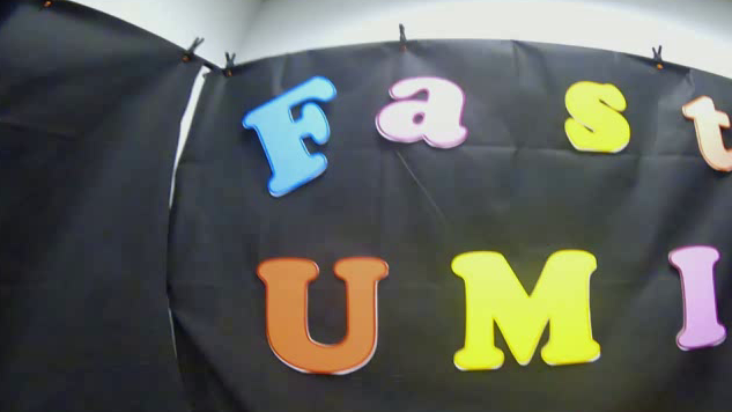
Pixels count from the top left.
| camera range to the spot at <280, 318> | 794mm. |
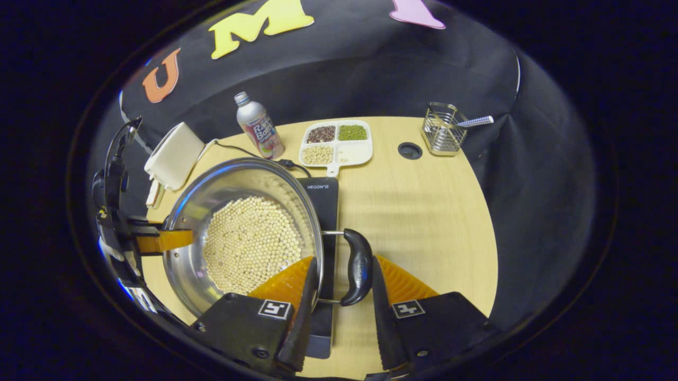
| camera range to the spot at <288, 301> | 78mm. |
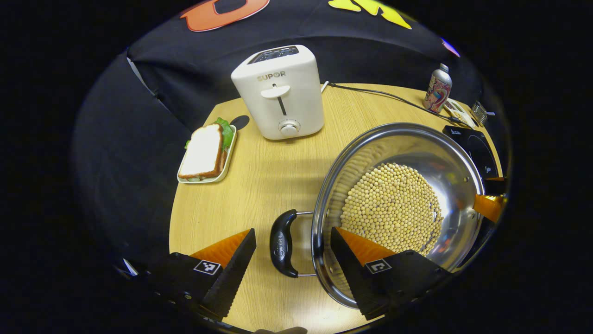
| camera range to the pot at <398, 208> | 167mm. |
